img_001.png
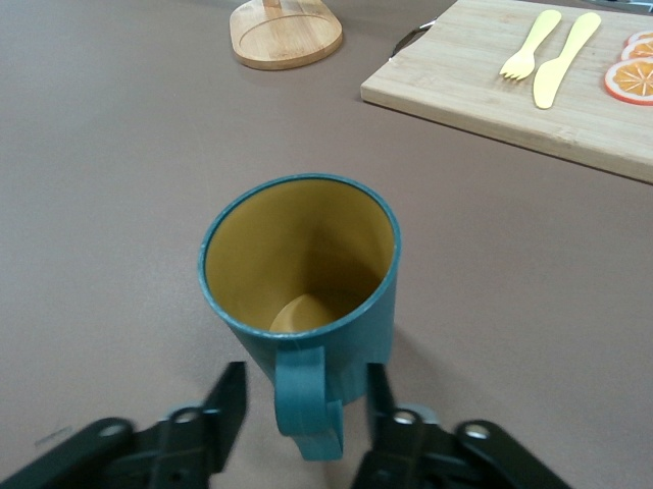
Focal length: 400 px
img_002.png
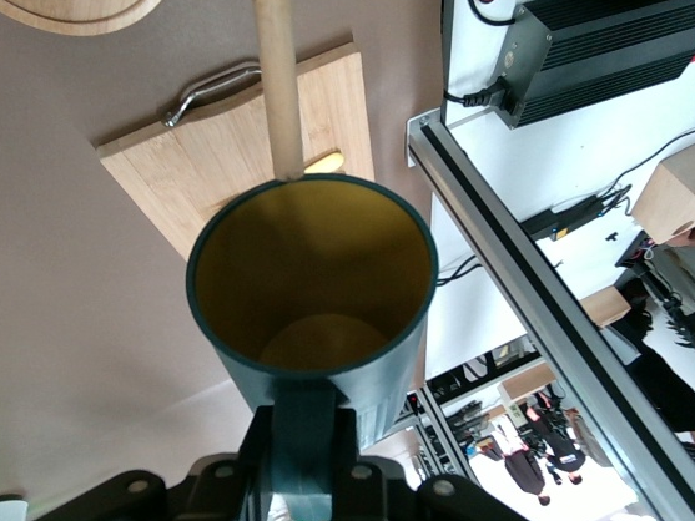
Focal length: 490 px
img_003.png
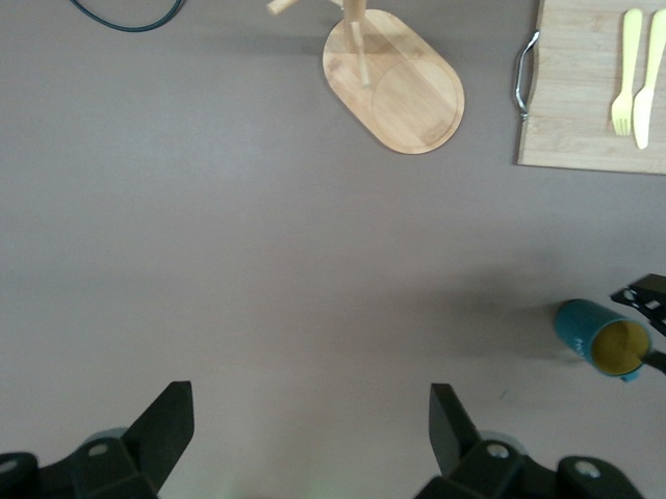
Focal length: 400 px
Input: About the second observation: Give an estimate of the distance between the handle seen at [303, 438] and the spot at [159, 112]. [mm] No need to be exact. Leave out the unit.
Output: 351
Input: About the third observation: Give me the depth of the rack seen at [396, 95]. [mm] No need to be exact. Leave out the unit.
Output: 560
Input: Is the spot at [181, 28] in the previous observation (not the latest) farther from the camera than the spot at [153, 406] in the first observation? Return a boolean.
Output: True
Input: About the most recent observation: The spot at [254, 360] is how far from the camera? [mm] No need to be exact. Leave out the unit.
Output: 645
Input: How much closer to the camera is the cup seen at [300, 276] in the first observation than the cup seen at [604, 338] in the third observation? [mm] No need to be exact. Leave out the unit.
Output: 330
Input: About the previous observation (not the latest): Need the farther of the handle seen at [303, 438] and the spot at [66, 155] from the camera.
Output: spot at [66, 155]
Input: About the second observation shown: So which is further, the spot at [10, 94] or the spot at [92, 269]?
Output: spot at [92, 269]
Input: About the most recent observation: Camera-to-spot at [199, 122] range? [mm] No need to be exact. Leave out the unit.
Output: 585
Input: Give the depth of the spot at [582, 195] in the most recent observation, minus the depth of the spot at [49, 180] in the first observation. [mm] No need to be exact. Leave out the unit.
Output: 211
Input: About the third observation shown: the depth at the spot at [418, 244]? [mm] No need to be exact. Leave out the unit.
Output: 605
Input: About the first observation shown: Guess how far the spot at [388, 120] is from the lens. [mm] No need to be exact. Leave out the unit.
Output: 369
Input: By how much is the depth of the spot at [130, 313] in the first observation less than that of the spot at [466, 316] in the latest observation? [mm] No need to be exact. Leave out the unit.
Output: 355
